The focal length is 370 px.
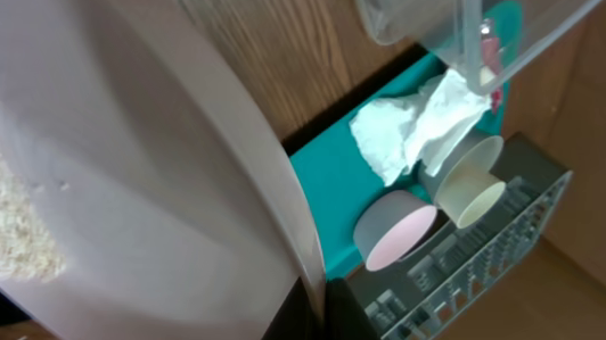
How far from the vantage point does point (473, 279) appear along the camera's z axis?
0.890 meters

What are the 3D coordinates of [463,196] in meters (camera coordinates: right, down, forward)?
(0.186, 0.030, 0.420)

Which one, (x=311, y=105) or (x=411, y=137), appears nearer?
(x=311, y=105)

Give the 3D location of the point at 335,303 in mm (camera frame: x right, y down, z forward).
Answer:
(7, 27, 76)

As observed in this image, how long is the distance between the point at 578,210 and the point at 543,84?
470mm

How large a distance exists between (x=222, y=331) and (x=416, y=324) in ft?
3.002

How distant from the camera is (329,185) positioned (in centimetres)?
39.0

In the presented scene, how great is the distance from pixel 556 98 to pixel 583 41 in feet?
0.406

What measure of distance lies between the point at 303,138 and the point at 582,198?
0.794 metres

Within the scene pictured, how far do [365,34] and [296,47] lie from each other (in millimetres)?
62

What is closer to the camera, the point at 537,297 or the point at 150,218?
the point at 150,218

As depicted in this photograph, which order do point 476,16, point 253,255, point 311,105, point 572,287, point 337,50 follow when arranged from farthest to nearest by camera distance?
point 572,287 → point 311,105 → point 337,50 → point 476,16 → point 253,255

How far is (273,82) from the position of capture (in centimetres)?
26.7

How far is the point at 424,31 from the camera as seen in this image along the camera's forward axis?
23.1 centimetres

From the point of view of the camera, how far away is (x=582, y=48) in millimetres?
529

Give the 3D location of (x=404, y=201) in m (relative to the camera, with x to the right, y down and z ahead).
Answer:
(0.127, 0.040, 0.454)

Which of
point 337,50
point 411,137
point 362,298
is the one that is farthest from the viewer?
point 362,298

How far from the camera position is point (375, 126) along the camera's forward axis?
0.348 m

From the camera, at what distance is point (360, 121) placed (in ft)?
1.096

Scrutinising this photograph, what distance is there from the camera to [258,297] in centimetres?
12.4

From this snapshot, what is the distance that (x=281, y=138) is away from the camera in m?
0.308

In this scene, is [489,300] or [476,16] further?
[489,300]

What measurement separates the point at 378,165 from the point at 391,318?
30.7 centimetres
